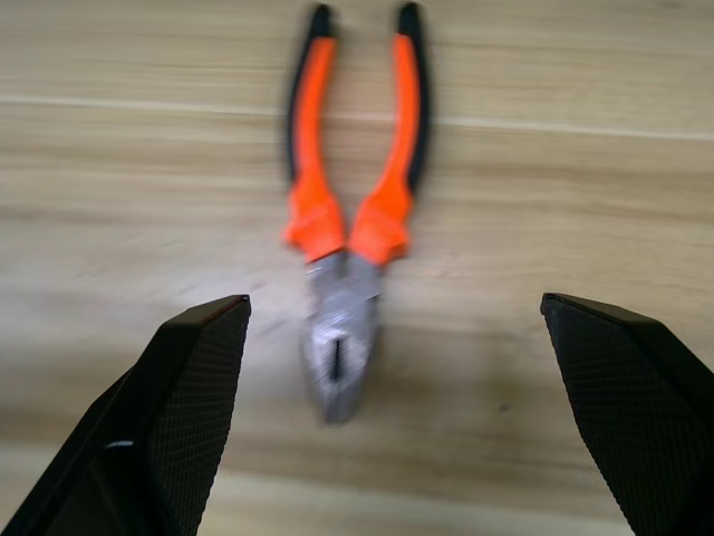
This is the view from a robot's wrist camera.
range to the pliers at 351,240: 15.3 centimetres.
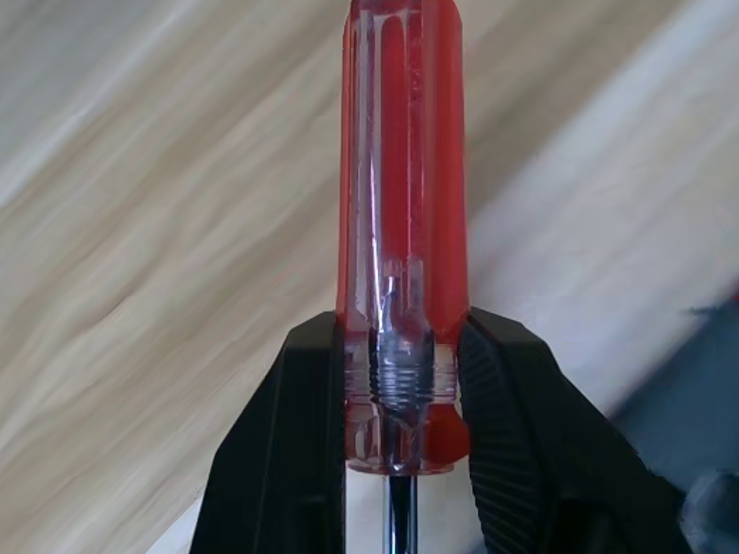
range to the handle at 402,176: 10.0 centimetres.
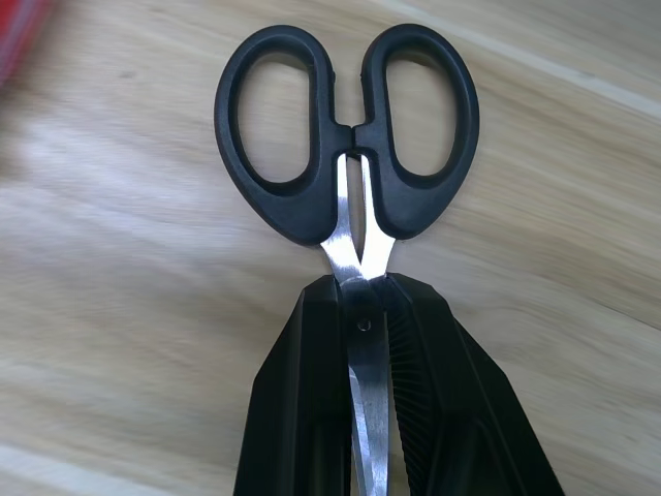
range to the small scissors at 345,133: 10.6 centimetres.
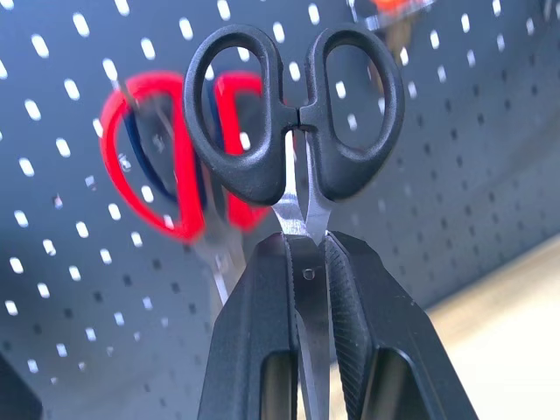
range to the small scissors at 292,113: 8.7 centimetres.
